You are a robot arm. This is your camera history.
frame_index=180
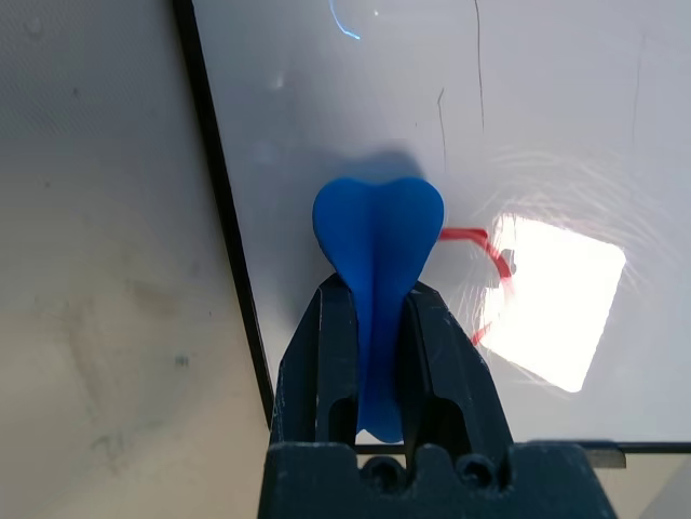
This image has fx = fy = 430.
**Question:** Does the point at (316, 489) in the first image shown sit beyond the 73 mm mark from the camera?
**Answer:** no

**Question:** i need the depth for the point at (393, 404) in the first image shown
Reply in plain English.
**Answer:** 108 mm, roughly.

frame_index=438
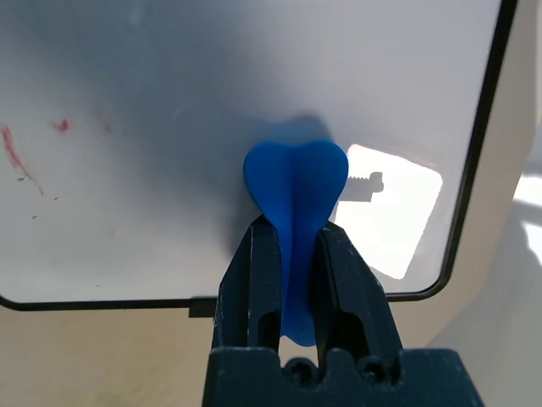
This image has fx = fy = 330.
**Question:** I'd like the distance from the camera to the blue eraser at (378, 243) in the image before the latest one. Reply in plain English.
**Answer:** Approximately 105 mm.

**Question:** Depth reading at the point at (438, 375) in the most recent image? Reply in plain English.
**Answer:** Around 61 mm.

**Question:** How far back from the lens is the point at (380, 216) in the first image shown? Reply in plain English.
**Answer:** The point at (380, 216) in the first image shown sits about 105 mm away.

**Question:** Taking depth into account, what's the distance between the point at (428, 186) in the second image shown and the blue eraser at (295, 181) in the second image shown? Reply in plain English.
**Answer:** ~78 mm

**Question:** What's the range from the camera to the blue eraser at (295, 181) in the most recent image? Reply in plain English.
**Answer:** Looks like 112 mm.

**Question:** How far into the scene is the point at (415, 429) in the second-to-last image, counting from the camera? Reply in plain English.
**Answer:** Close to 86 mm.

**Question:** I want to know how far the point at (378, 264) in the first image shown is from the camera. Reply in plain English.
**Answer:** The point at (378, 264) in the first image shown sits about 105 mm away.

